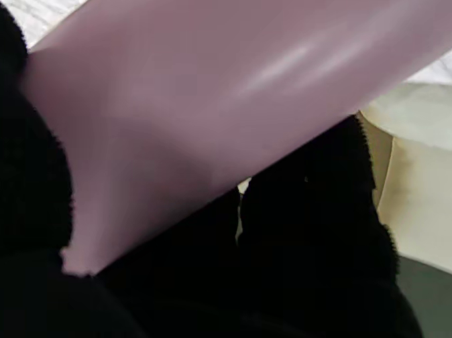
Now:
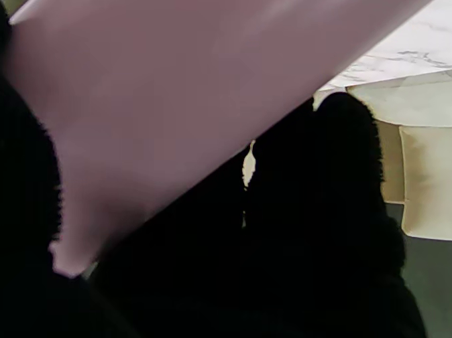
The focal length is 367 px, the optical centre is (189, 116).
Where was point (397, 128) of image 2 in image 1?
[391, 138]
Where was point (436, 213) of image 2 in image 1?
[403, 228]
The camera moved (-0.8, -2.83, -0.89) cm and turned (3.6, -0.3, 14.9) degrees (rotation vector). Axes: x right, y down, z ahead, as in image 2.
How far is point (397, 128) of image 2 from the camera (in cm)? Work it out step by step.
Same point in image 1: (391, 138)
Lens distortion: small
Corrected for the turn = (391, 138) rotated by (-3.6, 0.3, -14.9) degrees = (396, 108)
Shift in y = 108 − 128 = -20 px
Pixels from centre = 108 − 116 = -8 px
Depth = (focal length × move down − pixels from centre × move ahead) ÷ shift = (367 × (-2.83) − (-8) × (-0.89)) ÷ (-20) = (-1038.61 − 7.12) ÷ (-20) = -1045.73 ÷ (-20) = 52.3 cm
